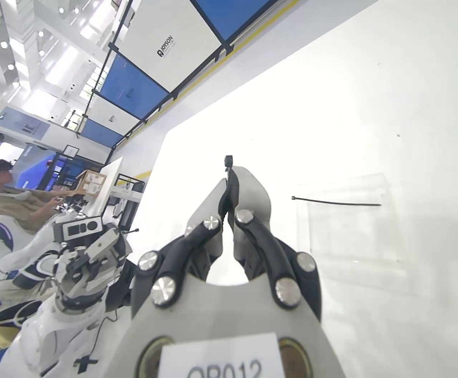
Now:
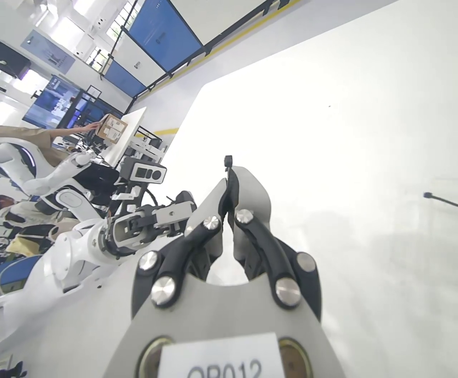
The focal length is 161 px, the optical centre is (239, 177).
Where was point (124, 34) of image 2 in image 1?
[95, 95]
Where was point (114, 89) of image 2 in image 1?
[91, 144]
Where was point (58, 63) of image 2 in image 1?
[32, 131]
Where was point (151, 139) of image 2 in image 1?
[134, 184]
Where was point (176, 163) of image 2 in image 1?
[151, 205]
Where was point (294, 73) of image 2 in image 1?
[228, 115]
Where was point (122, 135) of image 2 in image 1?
[102, 187]
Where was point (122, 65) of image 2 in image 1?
[97, 121]
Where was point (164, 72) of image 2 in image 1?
[138, 120]
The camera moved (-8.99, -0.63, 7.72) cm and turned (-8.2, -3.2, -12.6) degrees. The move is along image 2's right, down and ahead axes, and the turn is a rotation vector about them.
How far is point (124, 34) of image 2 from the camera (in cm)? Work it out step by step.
Same point in image 1: (95, 95)
Lens distortion: small
Corrected for the turn = (95, 95) rotated by (8.2, 3.2, 12.6) degrees = (122, 37)
Disparity in y = 37 - 34 = 3 px, too small to triangulate
Depth by eye ~ 280.2 cm
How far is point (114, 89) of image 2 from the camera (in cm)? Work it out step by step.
Same point in image 1: (91, 144)
Lens distortion: small
Corrected for the turn = (91, 144) rotated by (8.2, 3.2, 12.6) degrees = (113, 90)
Disparity in x = 113 - 114 = -1 px, too small to triangulate
Depth by eye ~ 401.5 cm
